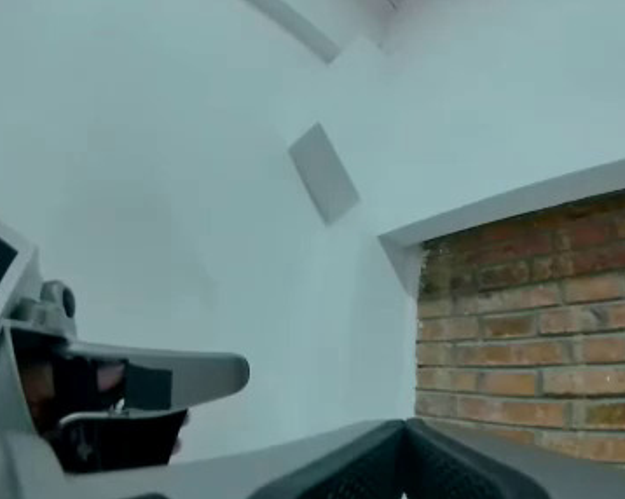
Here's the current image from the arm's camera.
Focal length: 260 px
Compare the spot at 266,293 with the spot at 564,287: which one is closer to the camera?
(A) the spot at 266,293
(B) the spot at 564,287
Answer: B
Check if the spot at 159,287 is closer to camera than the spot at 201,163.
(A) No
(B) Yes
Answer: B
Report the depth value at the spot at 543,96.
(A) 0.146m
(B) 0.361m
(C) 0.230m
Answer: B
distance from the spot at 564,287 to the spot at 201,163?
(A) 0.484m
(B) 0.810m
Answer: B
